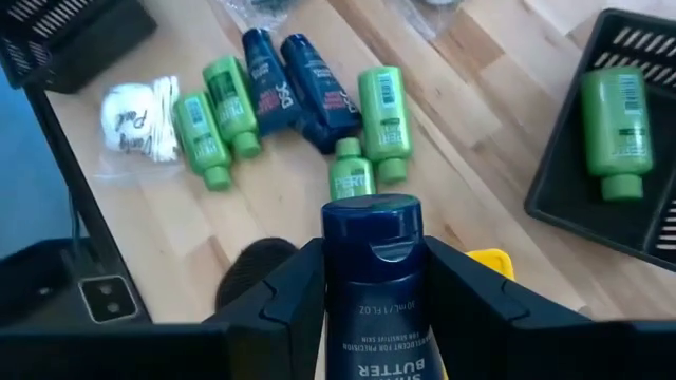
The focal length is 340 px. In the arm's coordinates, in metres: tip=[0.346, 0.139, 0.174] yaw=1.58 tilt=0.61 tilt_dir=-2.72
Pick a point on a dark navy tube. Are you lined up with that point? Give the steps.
Dark navy tube: at (381, 347)
Where the gripper would land if lowered straight down: (378, 248)
Error right in the picture ≈ 0.005 m
Error up in the picture ≈ -0.024 m
Picture right, in the arm's axes = (cos(yaw), sin(yaw)) = (cos(1.58), sin(1.58)) = (-0.009, 1.000)
Picture up, in the arm's axes = (-sin(yaw), cos(yaw)) = (-1.000, -0.009)
Move = error right × picture right + error up × picture up = 0.005 × (-0.009, 1.000) + (-0.024) × (-1.000, -0.009) = (0.024, 0.005) m
New position = tip + move = (0.346, 0.139) + (0.024, 0.005) = (0.370, 0.144) m
Length of the move = √(0.024² + 0.005²) = 0.025 m
Lined up (within 0.02 m)? 0.025 ≥ 0.02, so no
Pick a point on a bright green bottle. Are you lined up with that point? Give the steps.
Bright green bottle: at (351, 172)
Where the gripper would land if lowered straight down: (378, 248)
Error right in the picture ≈ -0.048 m
Error up in the picture ≈ 0.064 m
Picture right, in the arm's axes = (cos(yaw), sin(yaw)) = (cos(1.58), sin(1.58)) = (-0.009, 1.000)
Picture up, in the arm's axes = (-sin(yaw), cos(yaw)) = (-1.000, -0.009)
Move = error right × picture right + error up × picture up = -0.048 × (-0.009, 1.000) + 0.064 × (-1.000, -0.009) = (-0.064, -0.049) m
New position = tip + move = (0.346, 0.139) + (-0.064, -0.049) = (0.282, 0.090) m
Length of the move = √((-0.064)² + (-0.049)²) = 0.081 m
Lined up (within 0.02 m)? 0.081 ≥ 0.02, so no
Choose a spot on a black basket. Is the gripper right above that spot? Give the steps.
Black basket: at (101, 32)
Where the gripper would land if lowered straight down: (378, 248)
Error right in the picture ≈ -0.297 m
Error up in the picture ≈ 0.216 m
Picture right, in the arm's axes = (cos(yaw), sin(yaw)) = (cos(1.58), sin(1.58)) = (-0.009, 1.000)
Picture up, in the arm's axes = (-sin(yaw), cos(yaw)) = (-1.000, -0.009)
Move = error right × picture right + error up × picture up = -0.297 × (-0.009, 1.000) + 0.216 × (-1.000, -0.009) = (-0.213, -0.299) m
New position = tip + move = (0.346, 0.139) + (-0.213, -0.299) = (0.133, -0.160) m
Length of the move = √((-0.213)² + (-0.299)²) = 0.367 m
Lined up (within 0.02 m)? 0.367 ≥ 0.02, so no
